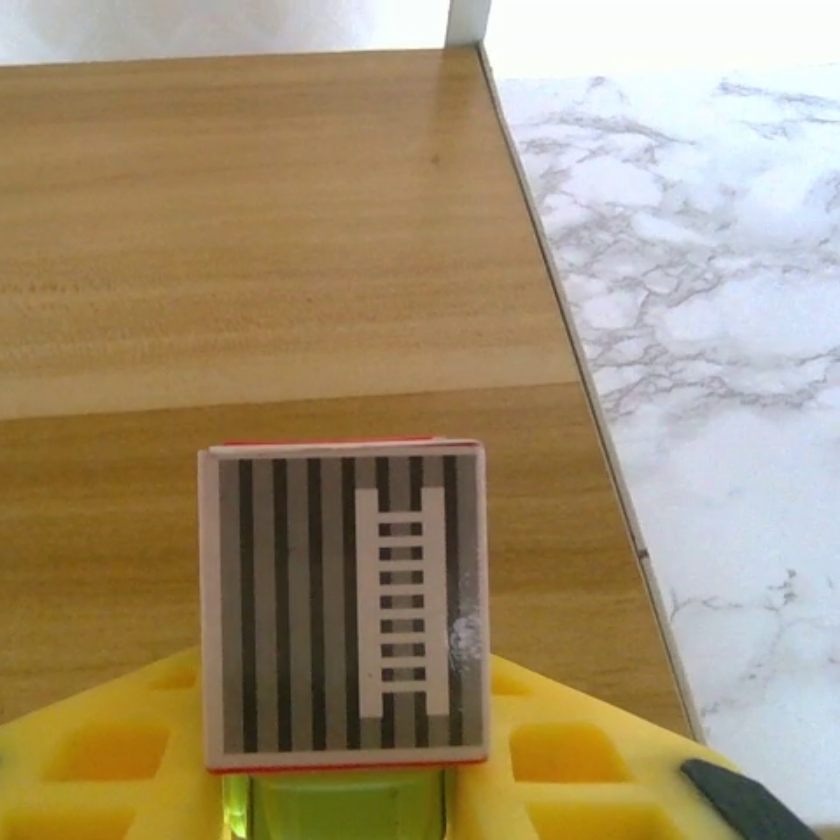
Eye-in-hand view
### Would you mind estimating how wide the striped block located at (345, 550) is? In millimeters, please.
I'd put it at 26 millimeters.

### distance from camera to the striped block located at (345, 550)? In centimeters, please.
About 6.4 centimeters from the camera.

